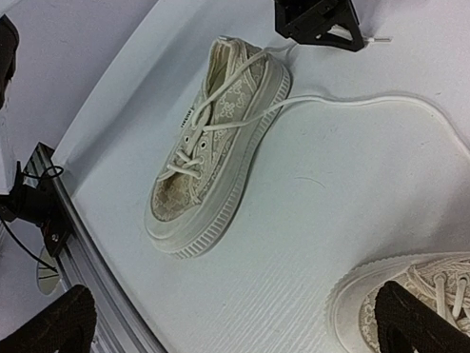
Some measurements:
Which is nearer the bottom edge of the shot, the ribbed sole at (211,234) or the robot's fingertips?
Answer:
the robot's fingertips
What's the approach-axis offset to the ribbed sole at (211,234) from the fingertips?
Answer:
around 7.2 inches
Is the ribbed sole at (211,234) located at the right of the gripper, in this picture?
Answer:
no
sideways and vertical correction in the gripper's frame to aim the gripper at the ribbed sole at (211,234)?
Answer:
1.0 inches to the left, 5.6 inches down
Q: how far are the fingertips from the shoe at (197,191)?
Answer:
around 8.7 inches
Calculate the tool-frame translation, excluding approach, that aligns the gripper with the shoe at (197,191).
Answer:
1.5 inches to the left, 3.8 inches down
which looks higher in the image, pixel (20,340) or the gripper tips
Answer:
the gripper tips
